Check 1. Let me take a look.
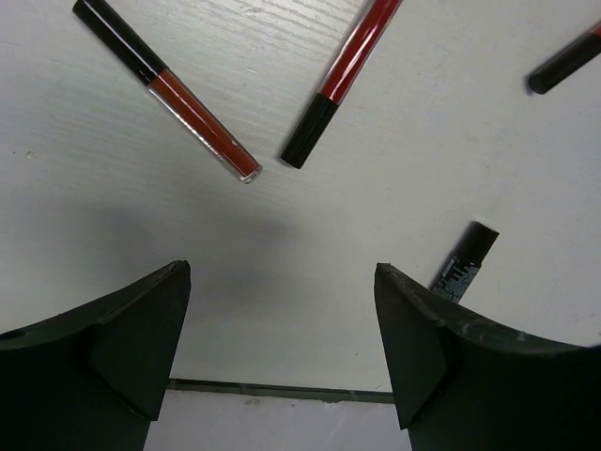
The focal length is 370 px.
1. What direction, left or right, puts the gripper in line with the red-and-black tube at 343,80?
Right, judging by the image.
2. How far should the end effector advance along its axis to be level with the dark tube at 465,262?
59 mm from the fingertips.
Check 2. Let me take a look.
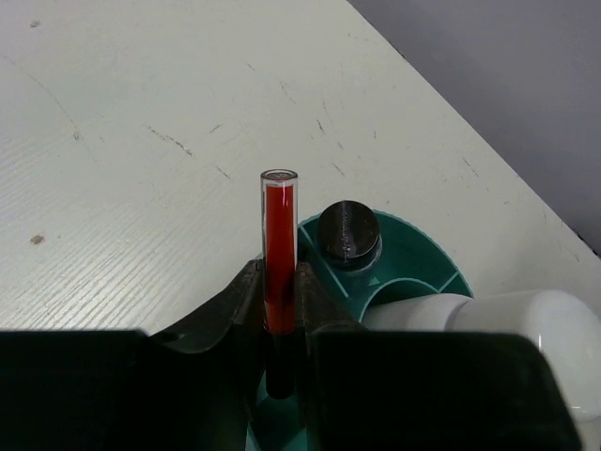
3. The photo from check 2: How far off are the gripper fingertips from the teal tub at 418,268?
The teal tub at 418,268 is 110 mm away.
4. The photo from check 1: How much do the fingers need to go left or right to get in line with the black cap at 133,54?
I'd say 64 mm to the left.
